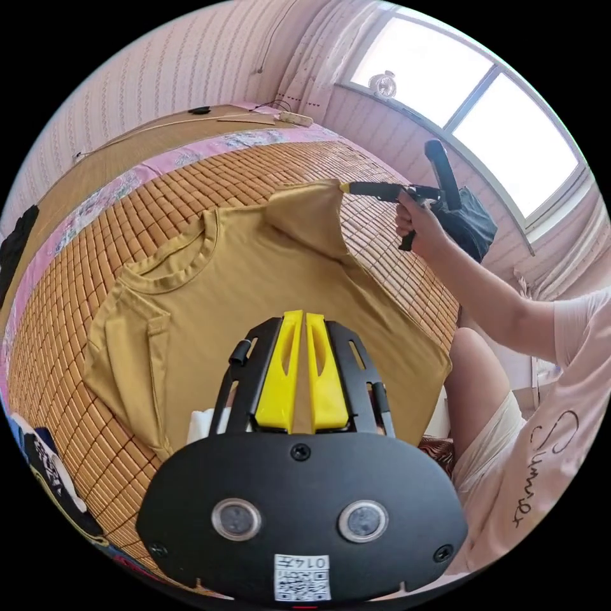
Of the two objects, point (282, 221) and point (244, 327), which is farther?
point (282, 221)

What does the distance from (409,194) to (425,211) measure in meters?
0.039

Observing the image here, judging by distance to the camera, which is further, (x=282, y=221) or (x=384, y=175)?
(x=384, y=175)

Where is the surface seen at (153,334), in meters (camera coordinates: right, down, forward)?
(-0.216, 0.031, 0.196)

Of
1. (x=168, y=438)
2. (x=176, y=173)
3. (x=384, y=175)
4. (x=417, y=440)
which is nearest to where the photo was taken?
(x=168, y=438)

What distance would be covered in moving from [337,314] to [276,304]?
0.328 feet

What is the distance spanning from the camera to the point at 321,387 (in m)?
0.073

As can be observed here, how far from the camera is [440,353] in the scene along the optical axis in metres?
0.334

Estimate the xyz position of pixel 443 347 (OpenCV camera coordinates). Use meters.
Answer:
(0.323, 0.082, 0.349)

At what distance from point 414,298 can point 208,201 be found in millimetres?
500

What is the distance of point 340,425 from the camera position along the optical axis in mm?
59

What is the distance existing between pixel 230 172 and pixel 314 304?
414 millimetres

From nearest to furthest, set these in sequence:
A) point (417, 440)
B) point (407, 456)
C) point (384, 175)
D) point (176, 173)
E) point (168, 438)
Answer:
point (407, 456)
point (168, 438)
point (417, 440)
point (176, 173)
point (384, 175)

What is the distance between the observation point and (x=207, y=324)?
228mm

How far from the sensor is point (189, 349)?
0.208 metres

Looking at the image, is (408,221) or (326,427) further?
(408,221)

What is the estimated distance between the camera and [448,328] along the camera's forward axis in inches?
14.96

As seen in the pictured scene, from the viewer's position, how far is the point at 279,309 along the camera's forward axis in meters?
0.267

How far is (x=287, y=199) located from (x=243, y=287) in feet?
0.597

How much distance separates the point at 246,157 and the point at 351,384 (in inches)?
24.92

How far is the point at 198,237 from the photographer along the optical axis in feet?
0.879

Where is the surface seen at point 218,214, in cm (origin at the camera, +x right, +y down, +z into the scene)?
(-16.4, -18.0, 27.9)

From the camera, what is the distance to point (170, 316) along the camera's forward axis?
8.39 inches
